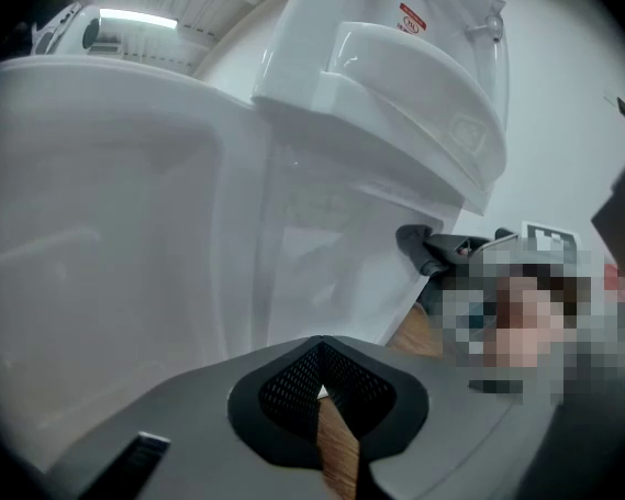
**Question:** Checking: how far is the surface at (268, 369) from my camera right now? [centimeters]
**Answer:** roughly 6.6 cm

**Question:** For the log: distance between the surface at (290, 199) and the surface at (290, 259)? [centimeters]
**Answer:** roughly 5.0 cm

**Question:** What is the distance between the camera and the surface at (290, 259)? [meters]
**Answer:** roughly 0.137 m

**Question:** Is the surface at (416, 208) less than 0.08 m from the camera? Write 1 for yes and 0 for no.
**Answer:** 0

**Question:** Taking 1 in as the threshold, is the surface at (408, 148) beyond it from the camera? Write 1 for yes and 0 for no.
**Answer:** 1

